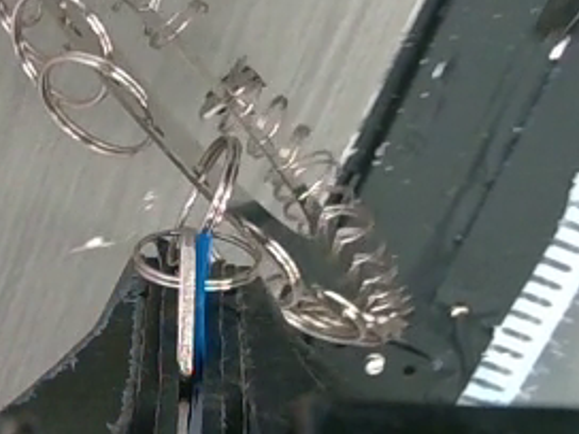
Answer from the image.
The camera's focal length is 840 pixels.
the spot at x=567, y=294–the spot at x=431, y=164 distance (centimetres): 10.2
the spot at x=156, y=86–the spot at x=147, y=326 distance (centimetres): 31.7
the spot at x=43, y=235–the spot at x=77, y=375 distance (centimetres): 36.0
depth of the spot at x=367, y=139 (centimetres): 42.2
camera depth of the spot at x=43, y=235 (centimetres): 43.1
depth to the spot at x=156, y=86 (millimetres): 407
